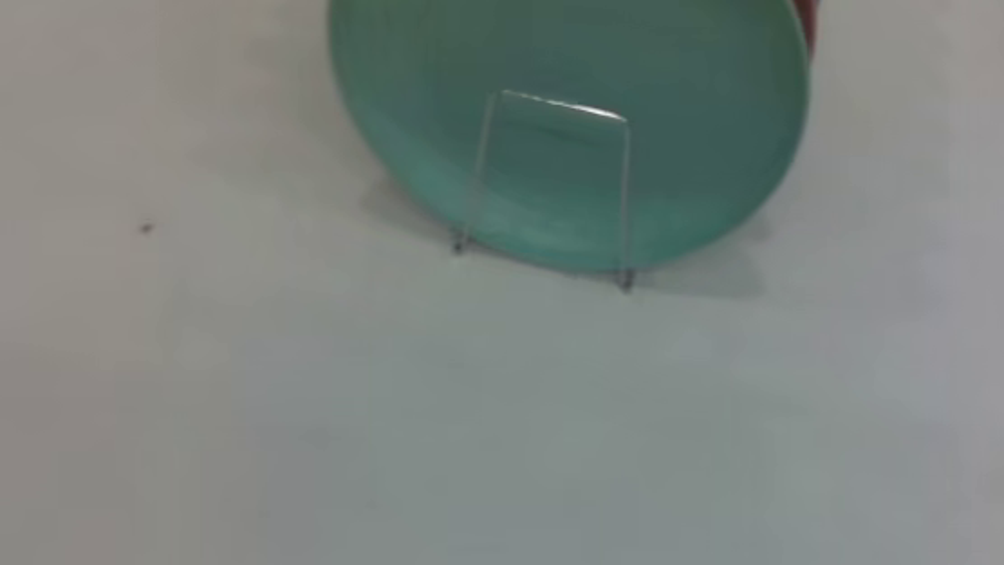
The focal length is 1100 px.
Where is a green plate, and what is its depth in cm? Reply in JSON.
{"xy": [705, 71], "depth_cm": 49.9}
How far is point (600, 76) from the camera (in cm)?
51.4
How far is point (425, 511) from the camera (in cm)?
46.9
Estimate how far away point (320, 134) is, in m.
0.572
